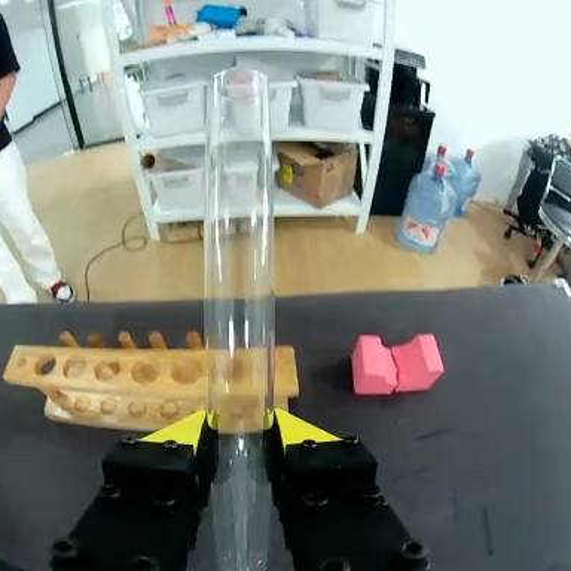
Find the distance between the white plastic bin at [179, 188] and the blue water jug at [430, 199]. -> 1.255 metres
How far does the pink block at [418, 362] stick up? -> 0.039 metres
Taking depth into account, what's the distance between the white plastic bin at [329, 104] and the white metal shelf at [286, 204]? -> 0.575 metres
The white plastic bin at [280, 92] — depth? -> 1.036 metres
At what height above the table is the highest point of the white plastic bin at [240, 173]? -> 0.231 metres
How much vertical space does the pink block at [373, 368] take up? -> 0.037 metres
